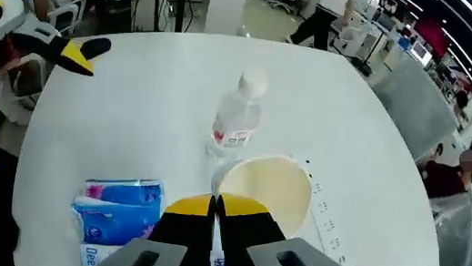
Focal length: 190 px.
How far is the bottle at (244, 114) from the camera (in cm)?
26.0
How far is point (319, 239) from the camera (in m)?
0.26
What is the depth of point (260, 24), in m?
2.67
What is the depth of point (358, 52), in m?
2.67
